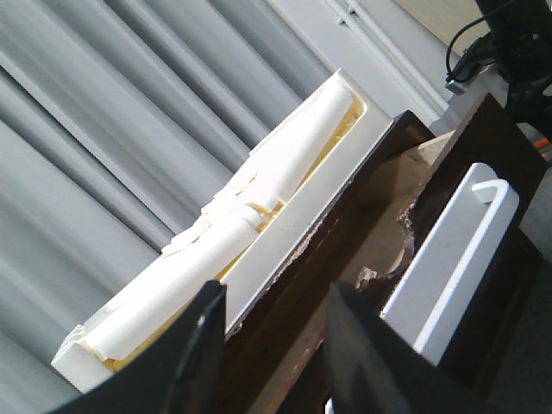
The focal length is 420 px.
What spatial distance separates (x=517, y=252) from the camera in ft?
1.345

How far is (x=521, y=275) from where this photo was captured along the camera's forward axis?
1.327 feet

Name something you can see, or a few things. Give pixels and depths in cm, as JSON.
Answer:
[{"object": "drawer", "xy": [345, 241], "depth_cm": 47.1}]

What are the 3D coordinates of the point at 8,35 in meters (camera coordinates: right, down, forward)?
(-0.499, -0.286, 0.798)

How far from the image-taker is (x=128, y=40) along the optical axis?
866mm

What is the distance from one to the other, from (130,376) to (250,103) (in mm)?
1006

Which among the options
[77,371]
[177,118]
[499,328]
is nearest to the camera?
[77,371]

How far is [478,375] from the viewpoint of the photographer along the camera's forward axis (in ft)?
1.165

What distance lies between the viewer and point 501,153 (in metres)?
0.318

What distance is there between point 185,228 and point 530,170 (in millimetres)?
627

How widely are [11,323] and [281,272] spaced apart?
1.995 ft

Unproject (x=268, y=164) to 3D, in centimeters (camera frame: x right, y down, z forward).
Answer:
(-0.7, -2.4, 39.5)

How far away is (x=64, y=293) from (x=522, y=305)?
68.4cm

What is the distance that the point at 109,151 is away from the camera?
31.90 inches

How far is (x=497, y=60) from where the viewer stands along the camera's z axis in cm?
49.0

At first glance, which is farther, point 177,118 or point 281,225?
point 177,118

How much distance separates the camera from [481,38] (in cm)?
50.2

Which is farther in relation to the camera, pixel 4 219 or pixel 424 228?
pixel 4 219
